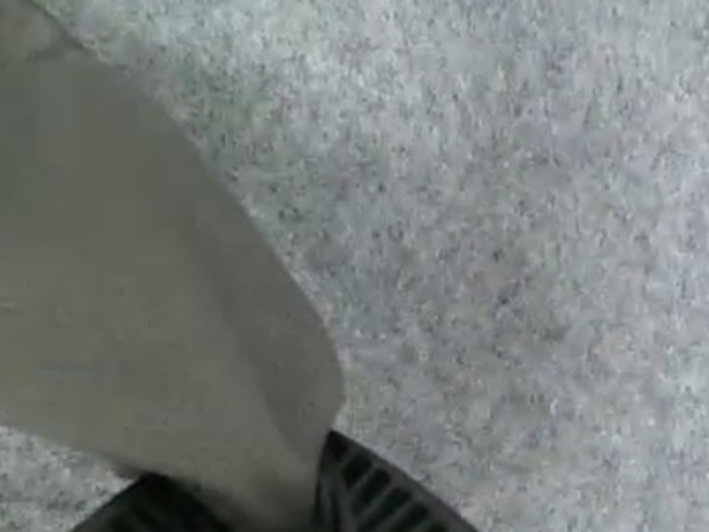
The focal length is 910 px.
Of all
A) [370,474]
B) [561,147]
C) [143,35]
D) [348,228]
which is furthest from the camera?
[561,147]

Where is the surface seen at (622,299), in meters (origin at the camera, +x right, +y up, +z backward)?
(0.081, -0.010, -0.277)

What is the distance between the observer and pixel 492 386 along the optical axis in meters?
0.26

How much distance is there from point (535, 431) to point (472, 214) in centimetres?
6.7

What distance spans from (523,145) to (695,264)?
7.6 centimetres

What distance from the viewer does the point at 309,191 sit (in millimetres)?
230

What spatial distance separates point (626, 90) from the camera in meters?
0.27

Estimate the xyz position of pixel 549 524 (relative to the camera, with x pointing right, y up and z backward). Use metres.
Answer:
(0.058, -0.077, -0.270)

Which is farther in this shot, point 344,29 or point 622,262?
point 622,262

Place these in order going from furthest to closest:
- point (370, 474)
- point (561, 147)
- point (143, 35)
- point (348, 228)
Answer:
point (561, 147)
point (348, 228)
point (143, 35)
point (370, 474)

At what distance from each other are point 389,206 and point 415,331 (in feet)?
0.11

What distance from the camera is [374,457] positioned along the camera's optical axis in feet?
0.41

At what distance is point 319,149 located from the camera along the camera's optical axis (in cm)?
23.1

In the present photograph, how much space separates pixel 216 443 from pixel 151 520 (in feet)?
0.04

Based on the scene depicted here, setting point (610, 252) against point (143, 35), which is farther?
point (610, 252)

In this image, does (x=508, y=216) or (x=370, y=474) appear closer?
(x=370, y=474)

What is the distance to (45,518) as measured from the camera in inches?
8.10

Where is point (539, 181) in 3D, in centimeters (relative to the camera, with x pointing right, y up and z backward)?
(5.3, 2.4, -26.2)

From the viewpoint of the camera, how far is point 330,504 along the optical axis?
0.391 feet

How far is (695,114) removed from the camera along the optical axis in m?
0.29

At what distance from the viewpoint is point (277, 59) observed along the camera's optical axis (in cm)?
22.5

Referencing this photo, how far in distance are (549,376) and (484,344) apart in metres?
0.03

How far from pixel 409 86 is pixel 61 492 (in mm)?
132
